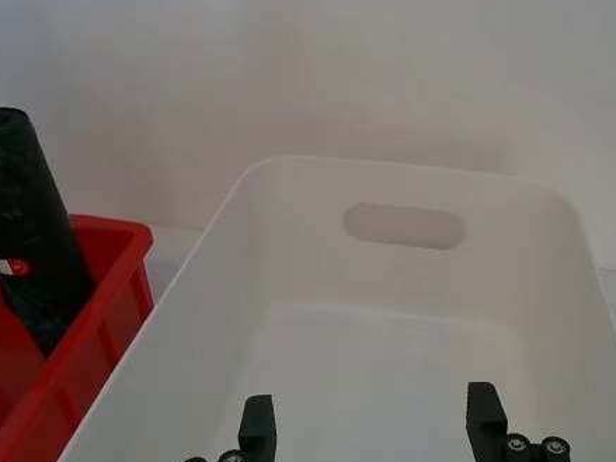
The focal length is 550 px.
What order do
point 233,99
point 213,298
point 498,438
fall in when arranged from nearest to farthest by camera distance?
point 498,438 < point 213,298 < point 233,99

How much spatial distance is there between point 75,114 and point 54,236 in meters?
0.173

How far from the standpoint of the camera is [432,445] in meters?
0.296

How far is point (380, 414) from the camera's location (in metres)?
0.320

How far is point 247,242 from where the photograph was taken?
1.118ft

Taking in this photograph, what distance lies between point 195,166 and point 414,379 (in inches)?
9.57

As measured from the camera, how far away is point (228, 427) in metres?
0.317

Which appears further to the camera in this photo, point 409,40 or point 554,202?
point 409,40

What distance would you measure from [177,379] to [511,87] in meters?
0.273

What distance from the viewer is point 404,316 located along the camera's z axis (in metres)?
0.380

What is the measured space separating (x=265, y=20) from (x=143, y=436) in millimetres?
263

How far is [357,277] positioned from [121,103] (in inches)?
8.77

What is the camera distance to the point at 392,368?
34.6 cm

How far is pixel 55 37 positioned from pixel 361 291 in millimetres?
282

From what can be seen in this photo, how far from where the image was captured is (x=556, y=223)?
31.1 cm

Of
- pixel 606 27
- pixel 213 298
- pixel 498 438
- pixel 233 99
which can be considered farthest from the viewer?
pixel 233 99

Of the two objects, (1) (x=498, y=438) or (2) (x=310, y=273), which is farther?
(2) (x=310, y=273)

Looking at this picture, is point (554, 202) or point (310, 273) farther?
point (310, 273)

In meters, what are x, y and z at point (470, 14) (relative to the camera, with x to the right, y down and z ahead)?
(0.101, -0.134, 0.336)

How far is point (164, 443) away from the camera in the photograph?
0.255 m

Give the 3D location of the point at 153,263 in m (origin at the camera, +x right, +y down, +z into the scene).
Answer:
(-0.123, 0.026, 0.456)

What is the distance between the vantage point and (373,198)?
13.75 inches

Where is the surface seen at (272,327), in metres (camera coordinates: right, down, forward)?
(-0.023, 0.065, 0.376)
